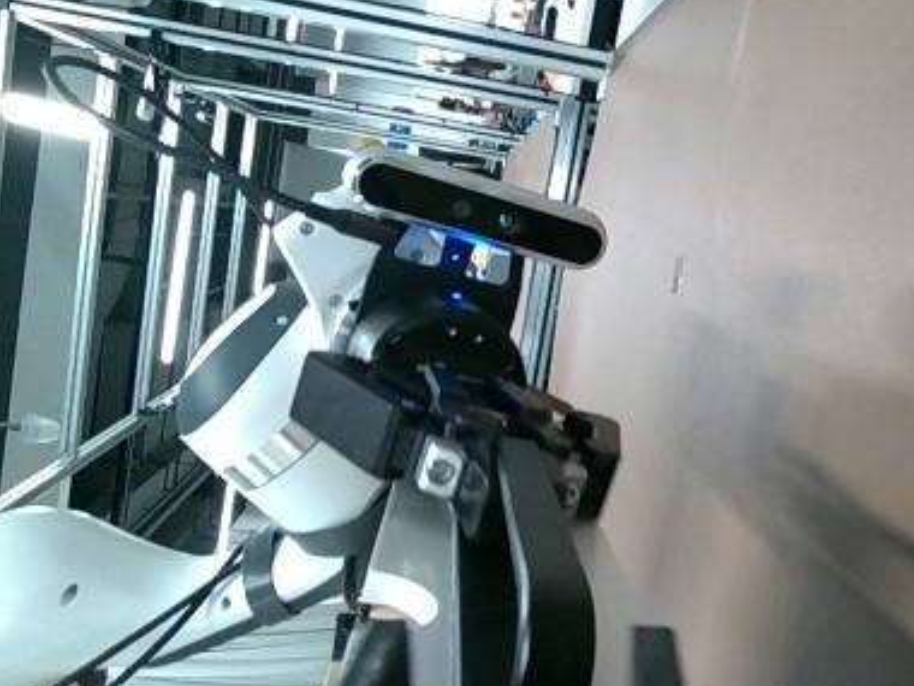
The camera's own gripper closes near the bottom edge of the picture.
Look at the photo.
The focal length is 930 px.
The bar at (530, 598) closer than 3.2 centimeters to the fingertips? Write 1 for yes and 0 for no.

1

